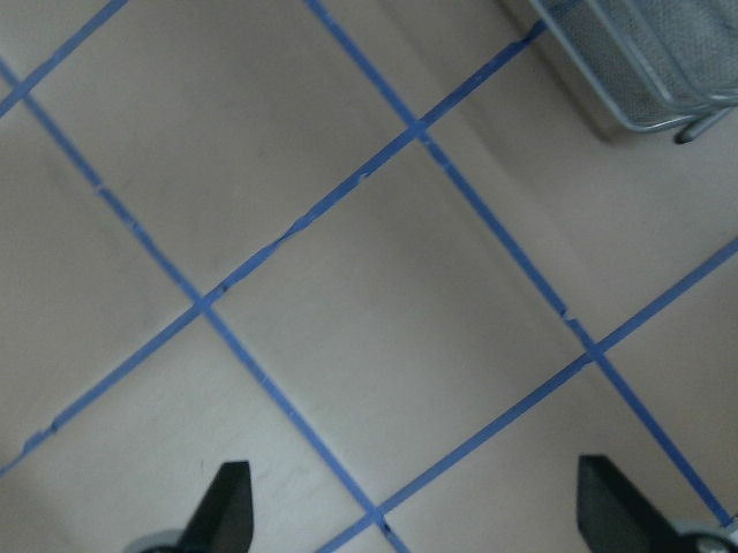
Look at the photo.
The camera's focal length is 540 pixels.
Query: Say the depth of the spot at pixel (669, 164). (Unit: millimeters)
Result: Estimated at 436 mm.
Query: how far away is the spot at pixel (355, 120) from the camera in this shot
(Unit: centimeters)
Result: That's 44.3 cm.
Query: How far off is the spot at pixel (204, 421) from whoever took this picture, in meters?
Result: Maybe 0.471 m.
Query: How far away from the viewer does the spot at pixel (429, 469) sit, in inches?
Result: I'd estimate 18.4 in.
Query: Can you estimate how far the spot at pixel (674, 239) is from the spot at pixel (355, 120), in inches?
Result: Best guess: 11.0 in.
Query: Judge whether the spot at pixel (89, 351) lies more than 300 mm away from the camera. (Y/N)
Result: Y
